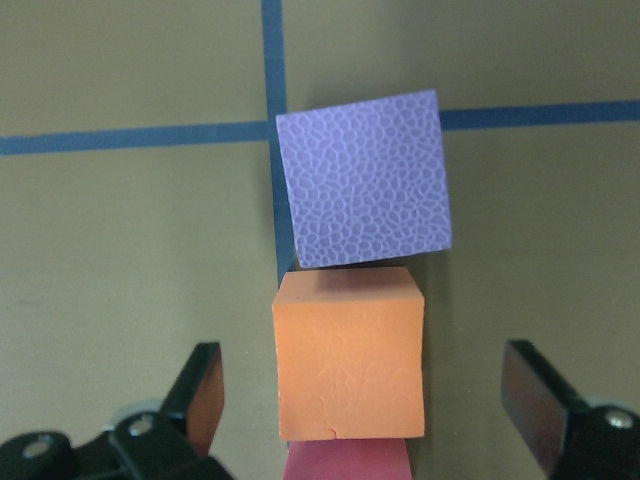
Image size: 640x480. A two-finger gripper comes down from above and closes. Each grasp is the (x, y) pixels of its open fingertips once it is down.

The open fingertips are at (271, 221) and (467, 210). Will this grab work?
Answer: Yes

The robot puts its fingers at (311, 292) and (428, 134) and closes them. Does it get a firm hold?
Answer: No

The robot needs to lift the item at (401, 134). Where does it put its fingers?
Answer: [[271, 194], [458, 165]]

